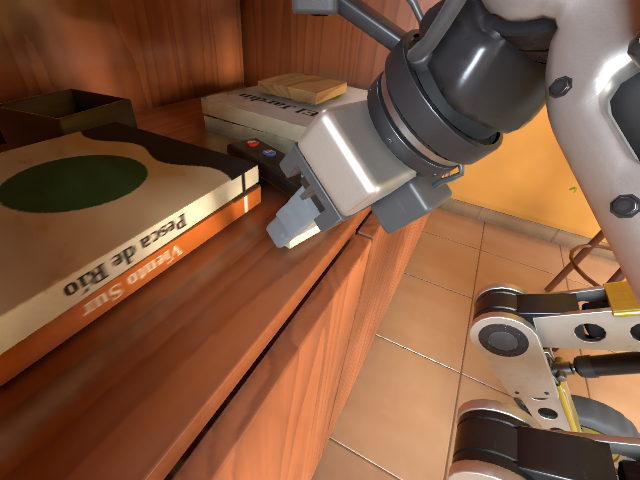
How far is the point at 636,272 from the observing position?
77mm

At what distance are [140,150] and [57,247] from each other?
14.7 cm

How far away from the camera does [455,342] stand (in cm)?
98.0

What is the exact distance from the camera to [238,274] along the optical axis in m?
0.237

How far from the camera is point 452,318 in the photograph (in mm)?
1057

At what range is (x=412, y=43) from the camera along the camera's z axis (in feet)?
0.504

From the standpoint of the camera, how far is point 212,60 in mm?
610

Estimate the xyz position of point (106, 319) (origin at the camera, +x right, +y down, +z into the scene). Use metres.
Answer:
(-0.132, 0.049, 0.196)

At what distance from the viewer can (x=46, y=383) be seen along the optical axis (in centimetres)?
16.3

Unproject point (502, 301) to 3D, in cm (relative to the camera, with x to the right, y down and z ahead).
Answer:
(30.3, 10.2, 52.8)

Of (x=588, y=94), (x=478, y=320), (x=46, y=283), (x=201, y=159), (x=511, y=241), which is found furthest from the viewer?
(x=511, y=241)

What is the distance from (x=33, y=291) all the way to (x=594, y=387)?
4.076 ft

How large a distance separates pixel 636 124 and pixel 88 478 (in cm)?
22.9

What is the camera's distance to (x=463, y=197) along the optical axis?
1.569m

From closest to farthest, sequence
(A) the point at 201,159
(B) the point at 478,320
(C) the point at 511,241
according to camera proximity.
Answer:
(A) the point at 201,159
(B) the point at 478,320
(C) the point at 511,241

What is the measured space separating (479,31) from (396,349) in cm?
93.3

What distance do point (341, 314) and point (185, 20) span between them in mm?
552

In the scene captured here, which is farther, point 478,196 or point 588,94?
point 478,196

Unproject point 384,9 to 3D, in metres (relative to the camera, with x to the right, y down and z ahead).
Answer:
(0.106, -0.377, 0.521)

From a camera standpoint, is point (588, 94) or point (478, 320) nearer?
point (588, 94)

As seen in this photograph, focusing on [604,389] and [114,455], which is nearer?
[114,455]

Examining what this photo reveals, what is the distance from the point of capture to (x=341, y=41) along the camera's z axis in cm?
57.5

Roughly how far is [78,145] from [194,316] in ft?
0.727
